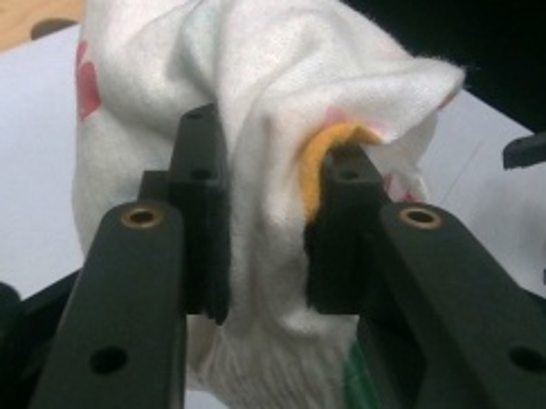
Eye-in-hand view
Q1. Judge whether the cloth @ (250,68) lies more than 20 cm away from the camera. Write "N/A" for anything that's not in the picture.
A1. no

